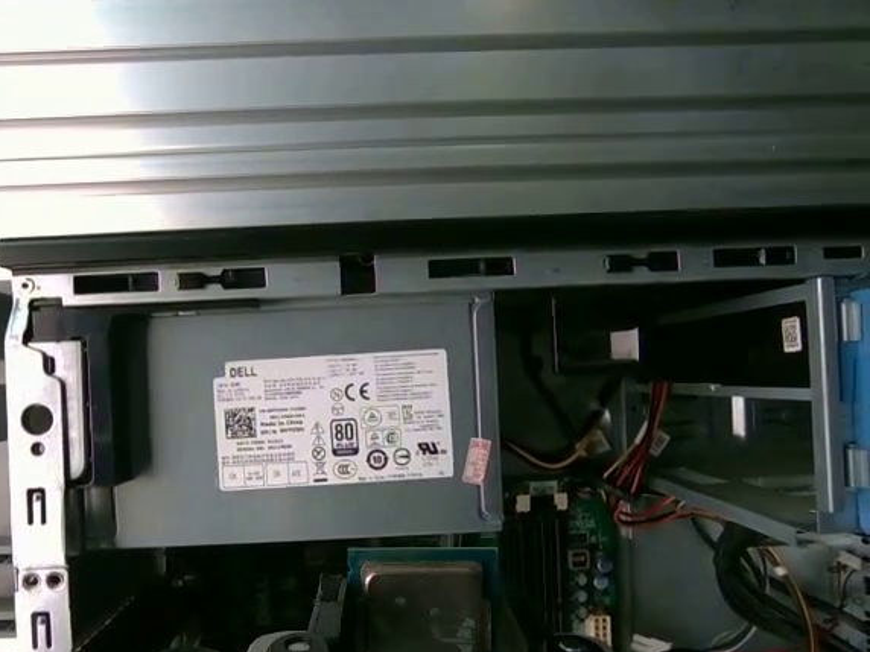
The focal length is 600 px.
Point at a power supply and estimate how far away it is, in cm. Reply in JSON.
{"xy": [309, 427], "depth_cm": 19.9}
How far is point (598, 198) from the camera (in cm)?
36.0
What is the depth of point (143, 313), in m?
0.195
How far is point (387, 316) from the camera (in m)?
0.199
